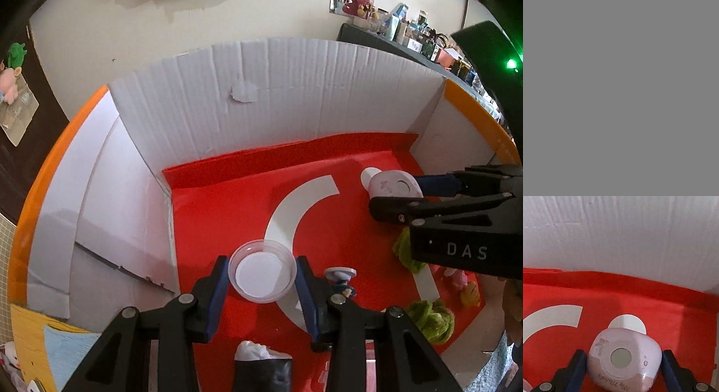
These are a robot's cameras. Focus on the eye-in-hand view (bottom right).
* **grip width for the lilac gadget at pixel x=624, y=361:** 47 millimeters
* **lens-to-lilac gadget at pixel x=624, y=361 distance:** 102 millimeters
